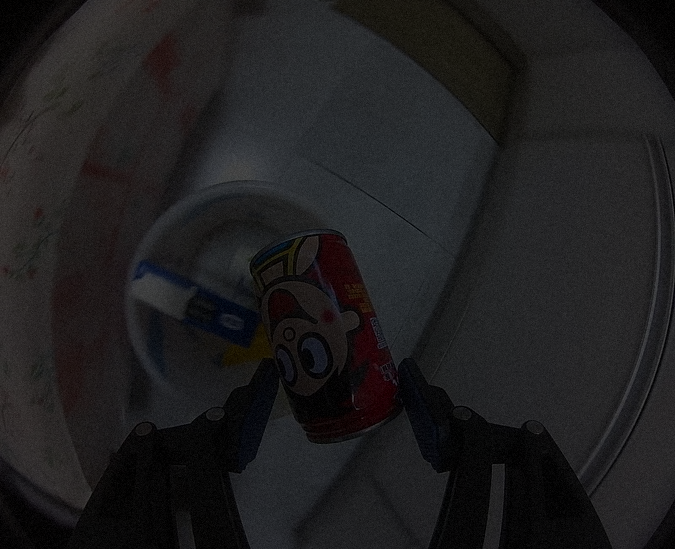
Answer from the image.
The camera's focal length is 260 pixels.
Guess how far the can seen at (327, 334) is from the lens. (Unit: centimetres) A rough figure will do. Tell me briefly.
Looks like 10 cm.

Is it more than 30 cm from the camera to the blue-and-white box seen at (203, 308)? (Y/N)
N

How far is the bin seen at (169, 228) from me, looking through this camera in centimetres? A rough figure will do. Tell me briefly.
I'd say 15 cm.

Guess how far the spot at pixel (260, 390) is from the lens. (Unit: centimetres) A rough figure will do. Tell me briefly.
Close to 9 cm.

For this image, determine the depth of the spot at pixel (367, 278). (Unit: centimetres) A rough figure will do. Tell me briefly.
That's 41 cm.

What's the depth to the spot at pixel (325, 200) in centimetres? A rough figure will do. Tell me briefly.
It's about 35 cm away.

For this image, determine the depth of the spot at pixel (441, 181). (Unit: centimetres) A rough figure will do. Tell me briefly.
It's roughly 42 cm from the lens.

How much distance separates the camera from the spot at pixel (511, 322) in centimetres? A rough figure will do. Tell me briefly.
Its depth is about 30 cm.

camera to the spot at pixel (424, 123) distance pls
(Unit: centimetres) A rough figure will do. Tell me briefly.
The depth is 37 cm.

